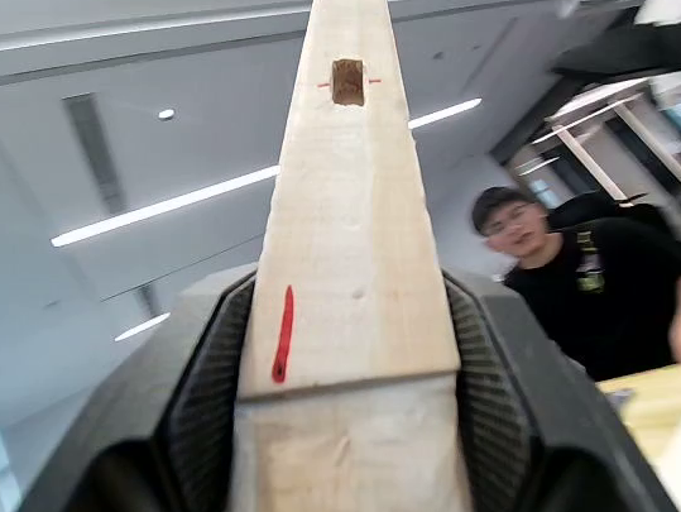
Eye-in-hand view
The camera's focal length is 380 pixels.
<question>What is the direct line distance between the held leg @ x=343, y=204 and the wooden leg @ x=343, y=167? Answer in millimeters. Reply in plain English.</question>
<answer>Between the held leg @ x=343, y=204 and the wooden leg @ x=343, y=167, the distance is 14 mm.</answer>
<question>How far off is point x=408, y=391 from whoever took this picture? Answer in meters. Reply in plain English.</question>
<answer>Point x=408, y=391 sits 0.067 m from the camera.</answer>
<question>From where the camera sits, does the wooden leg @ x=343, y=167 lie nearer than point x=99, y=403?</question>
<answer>no</answer>
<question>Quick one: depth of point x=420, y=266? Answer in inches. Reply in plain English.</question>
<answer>Point x=420, y=266 sits 3.2 in from the camera.</answer>
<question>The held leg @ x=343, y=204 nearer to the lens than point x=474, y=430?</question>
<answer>no</answer>
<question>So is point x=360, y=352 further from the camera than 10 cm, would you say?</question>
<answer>no</answer>
